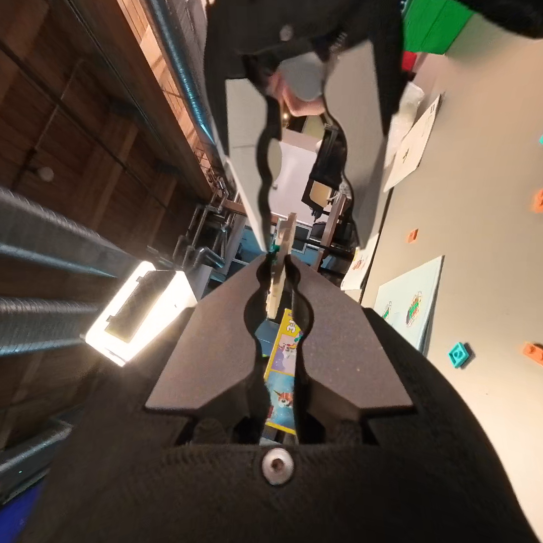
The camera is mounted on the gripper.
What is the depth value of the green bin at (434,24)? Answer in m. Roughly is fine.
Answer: 0.49 m.
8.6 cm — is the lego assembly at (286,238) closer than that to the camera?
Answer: no
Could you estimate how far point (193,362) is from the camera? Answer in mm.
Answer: It's roughly 75 mm from the lens.
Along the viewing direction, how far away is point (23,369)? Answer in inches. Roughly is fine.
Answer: Point (23,369) sits about 115 in away.
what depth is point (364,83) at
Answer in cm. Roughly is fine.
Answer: Around 13 cm.
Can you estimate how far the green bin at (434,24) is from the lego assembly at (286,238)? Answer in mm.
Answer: roughly 621 mm
